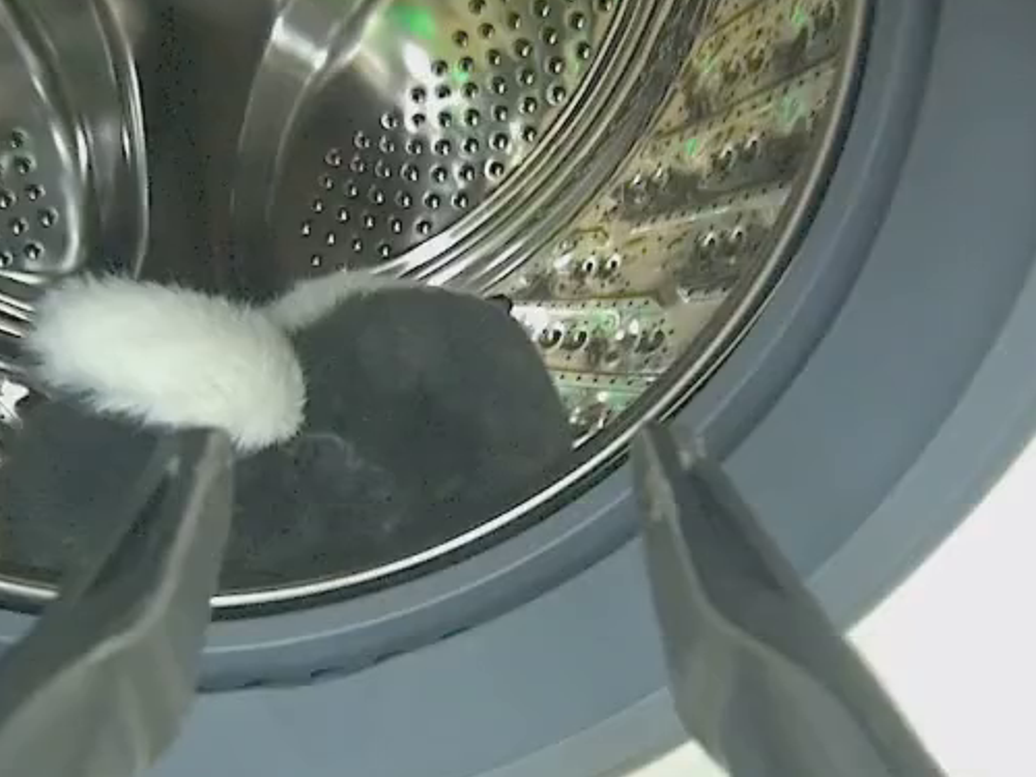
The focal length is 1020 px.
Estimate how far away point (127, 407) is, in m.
0.331
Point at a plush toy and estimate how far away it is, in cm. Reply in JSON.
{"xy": [371, 386], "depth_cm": 36.9}
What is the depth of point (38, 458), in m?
0.335
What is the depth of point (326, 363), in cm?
36.9
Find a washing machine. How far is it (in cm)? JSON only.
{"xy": [999, 54], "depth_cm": 18.9}
